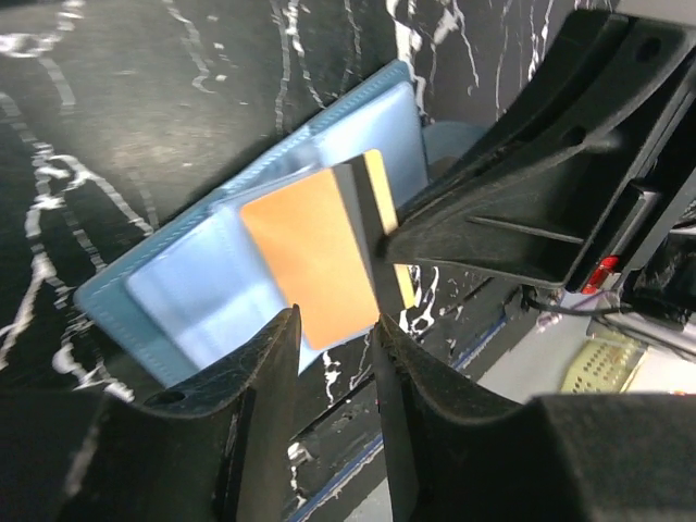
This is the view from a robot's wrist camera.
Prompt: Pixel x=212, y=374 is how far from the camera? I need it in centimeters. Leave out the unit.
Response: 8.7

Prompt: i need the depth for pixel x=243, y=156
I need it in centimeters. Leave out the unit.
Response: 15.2

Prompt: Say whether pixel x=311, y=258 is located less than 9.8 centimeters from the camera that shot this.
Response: Nope.

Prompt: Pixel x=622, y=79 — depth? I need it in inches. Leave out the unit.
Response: 5.5

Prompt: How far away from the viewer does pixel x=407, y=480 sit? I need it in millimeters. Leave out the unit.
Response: 69

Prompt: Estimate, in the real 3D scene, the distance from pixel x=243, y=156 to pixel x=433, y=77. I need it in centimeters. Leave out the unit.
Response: 11.3

